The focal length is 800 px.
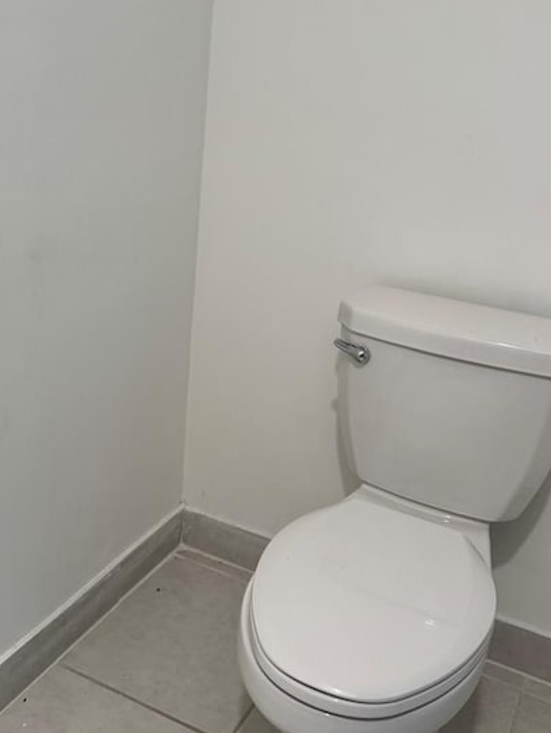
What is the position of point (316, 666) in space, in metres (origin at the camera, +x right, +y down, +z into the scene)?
(0.05, 0.38, 1.03)

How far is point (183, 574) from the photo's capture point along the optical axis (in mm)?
1825

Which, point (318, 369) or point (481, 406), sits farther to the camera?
point (318, 369)

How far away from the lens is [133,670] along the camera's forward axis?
1531 mm

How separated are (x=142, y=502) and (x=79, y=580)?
238 mm

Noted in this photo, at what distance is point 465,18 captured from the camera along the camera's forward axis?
1.39 m

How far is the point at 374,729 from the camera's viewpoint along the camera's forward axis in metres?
1.03

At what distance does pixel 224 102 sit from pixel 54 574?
0.99m

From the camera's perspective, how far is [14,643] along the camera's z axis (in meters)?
1.40

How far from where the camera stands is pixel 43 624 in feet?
4.83

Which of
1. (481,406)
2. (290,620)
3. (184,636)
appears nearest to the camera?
(290,620)

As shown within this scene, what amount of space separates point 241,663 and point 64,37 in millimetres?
956

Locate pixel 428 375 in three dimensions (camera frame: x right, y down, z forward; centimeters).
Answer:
(25, 1, 136)

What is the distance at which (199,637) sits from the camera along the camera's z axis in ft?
5.39

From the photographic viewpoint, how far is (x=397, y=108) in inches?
57.8

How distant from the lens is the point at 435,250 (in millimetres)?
1507

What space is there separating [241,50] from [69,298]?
24.8 inches

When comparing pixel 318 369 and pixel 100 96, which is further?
pixel 318 369

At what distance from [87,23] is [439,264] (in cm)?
75

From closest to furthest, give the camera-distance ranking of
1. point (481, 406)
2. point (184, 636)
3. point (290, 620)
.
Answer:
point (290, 620)
point (481, 406)
point (184, 636)

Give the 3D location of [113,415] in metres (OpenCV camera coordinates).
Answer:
(-0.32, 0.10, 1.55)

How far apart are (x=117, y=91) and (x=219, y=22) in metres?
0.36

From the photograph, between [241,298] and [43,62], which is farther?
[241,298]
